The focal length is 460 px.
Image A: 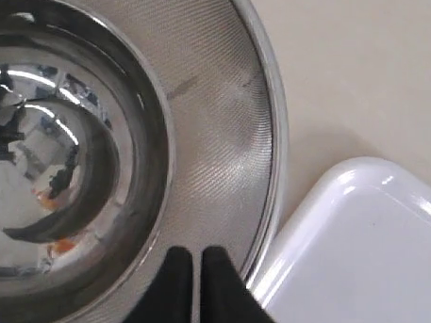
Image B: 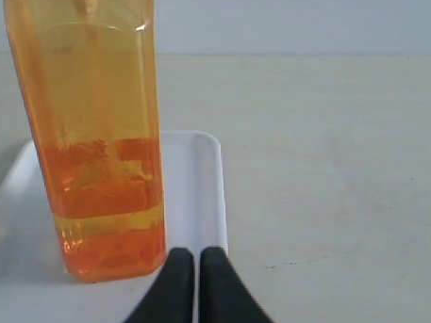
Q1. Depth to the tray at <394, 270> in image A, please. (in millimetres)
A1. 247 millimetres

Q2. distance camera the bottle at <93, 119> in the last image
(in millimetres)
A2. 258 millimetres

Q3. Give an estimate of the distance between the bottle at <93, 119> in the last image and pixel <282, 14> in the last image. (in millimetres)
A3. 438 millimetres

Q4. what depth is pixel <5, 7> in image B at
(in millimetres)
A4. 234 millimetres

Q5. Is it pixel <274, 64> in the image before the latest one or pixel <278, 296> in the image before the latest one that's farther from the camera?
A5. pixel <278, 296> in the image before the latest one

